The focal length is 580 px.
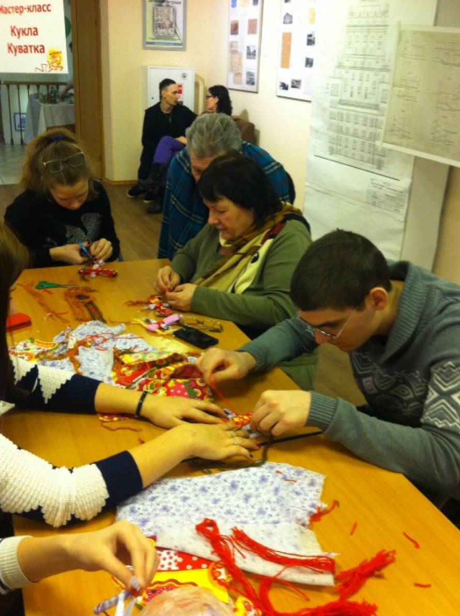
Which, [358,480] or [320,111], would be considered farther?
[320,111]

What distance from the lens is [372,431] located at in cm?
116

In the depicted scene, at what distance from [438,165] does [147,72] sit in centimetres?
442

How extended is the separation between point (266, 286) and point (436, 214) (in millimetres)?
1811

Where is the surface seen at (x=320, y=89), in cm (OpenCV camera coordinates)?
(64, -154, 410)

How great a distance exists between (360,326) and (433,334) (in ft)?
0.51

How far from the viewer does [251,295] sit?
6.34 ft

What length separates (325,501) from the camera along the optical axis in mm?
1072

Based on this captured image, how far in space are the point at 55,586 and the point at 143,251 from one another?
13.5ft

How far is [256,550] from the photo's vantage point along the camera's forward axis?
37.0 inches

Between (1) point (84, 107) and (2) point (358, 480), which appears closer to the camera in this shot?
(2) point (358, 480)

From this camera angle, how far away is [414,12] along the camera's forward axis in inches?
123

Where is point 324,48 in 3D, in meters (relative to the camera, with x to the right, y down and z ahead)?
(0.64, -1.77, 3.97)

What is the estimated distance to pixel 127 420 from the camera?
4.32ft

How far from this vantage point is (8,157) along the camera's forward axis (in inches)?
328

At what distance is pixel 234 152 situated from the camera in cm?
211

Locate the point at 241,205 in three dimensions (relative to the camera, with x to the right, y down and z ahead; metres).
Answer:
(0.04, -0.34, 1.92)

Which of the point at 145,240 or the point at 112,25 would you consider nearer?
the point at 145,240

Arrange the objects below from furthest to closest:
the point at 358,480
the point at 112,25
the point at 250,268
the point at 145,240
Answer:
1. the point at 112,25
2. the point at 145,240
3. the point at 250,268
4. the point at 358,480

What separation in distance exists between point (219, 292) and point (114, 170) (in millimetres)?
5521

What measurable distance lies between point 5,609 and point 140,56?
6.45 metres

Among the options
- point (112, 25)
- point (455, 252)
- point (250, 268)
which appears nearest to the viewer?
point (250, 268)

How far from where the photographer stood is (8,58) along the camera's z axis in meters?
2.69
